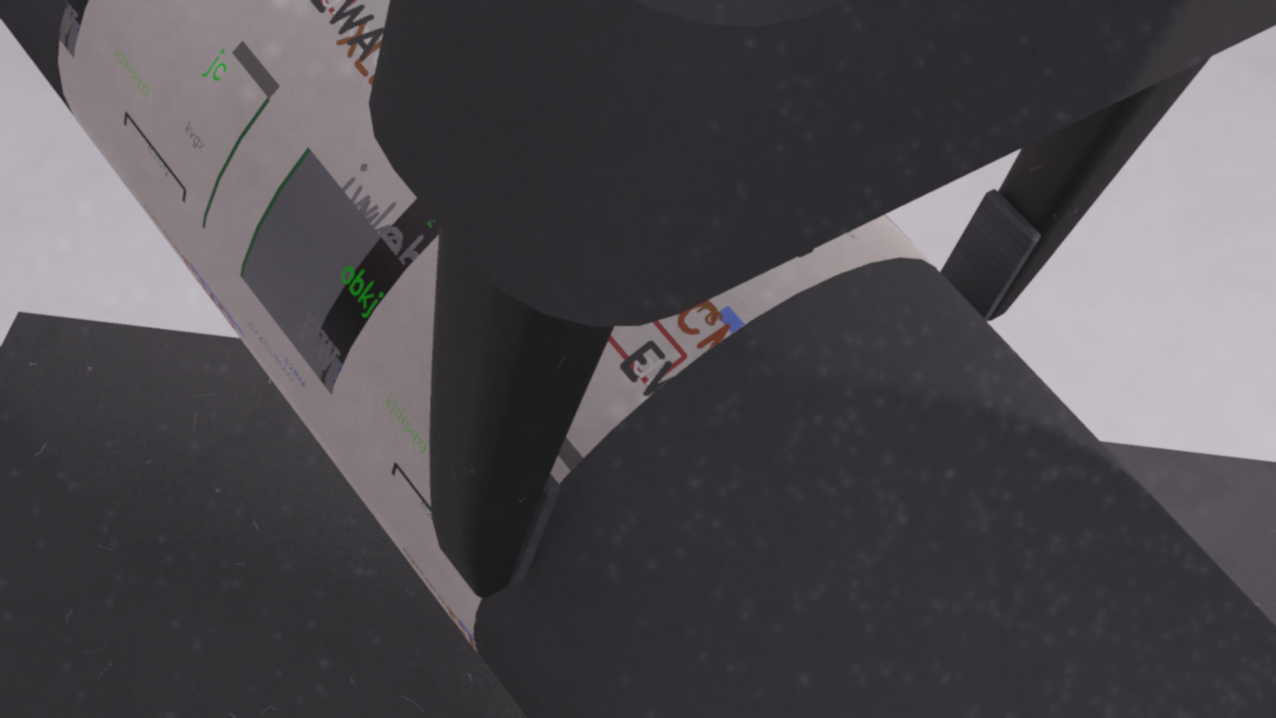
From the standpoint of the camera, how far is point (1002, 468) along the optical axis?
0.817 ft

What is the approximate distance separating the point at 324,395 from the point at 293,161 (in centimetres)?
3.4

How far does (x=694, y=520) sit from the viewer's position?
0.247 metres

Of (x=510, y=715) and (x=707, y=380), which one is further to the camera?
(x=510, y=715)

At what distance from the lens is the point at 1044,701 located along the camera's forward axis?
232mm

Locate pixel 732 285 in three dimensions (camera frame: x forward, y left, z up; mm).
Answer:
(184, -9, 7)

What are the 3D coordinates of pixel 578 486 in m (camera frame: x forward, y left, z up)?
(0.254, 0.008, -0.016)

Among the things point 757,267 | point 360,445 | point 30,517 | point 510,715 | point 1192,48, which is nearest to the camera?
point 757,267

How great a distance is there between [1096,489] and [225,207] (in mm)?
130

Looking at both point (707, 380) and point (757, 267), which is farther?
point (707, 380)

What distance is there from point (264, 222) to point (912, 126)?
0.415ft

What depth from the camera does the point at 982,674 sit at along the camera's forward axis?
234 millimetres

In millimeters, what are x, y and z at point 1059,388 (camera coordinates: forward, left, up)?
(1672, -357, -25)

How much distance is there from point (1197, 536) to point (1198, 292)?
46.68 inches

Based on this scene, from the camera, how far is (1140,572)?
0.807 ft

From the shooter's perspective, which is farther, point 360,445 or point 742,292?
point 360,445

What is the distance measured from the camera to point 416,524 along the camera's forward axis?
27.6 cm

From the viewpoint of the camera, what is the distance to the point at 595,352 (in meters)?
0.211

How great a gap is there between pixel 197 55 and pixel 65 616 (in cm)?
34.8

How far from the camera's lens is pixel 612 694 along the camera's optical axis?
253 millimetres

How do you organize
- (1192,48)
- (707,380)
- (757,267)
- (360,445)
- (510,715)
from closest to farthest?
1. (757,267)
2. (1192,48)
3. (707,380)
4. (360,445)
5. (510,715)

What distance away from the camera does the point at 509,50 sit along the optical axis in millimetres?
160

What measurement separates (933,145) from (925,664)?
0.073 meters
